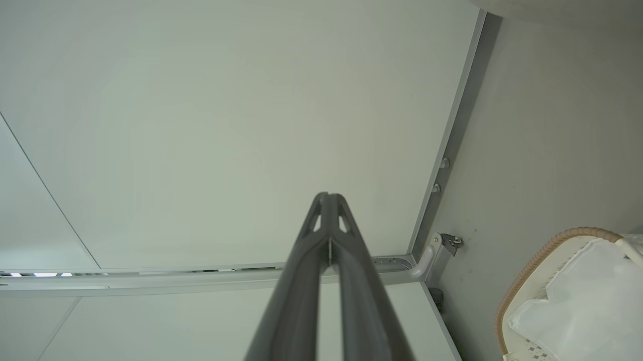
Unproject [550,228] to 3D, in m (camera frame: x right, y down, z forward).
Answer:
(0.458, 0.095, 0.478)

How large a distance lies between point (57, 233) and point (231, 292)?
573 mm

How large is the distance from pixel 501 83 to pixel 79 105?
1013 mm

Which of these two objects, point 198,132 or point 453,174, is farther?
point 453,174

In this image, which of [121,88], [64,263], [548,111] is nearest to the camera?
[548,111]

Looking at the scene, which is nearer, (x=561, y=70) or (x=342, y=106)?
(x=561, y=70)

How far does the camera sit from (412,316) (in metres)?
0.750

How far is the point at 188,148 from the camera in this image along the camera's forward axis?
648 millimetres

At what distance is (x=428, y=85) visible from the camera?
63.3cm

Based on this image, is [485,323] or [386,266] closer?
[485,323]

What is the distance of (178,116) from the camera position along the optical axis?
60.3cm

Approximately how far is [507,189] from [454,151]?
0.234m

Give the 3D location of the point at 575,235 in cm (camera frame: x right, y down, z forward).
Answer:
(32.7, 7.0, 30.3)

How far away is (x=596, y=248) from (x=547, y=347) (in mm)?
206

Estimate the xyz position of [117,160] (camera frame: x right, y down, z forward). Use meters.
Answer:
(-0.540, -0.055, 0.637)

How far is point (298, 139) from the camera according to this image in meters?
0.685

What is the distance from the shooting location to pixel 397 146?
0.721 meters

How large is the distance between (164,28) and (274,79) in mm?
251

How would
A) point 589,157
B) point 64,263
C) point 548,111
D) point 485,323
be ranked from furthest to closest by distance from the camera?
point 64,263
point 485,323
point 548,111
point 589,157

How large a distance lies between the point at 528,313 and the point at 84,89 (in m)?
1.008

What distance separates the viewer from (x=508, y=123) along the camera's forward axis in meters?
0.576

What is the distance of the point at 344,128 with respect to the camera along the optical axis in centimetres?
67.8

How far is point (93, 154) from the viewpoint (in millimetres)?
620
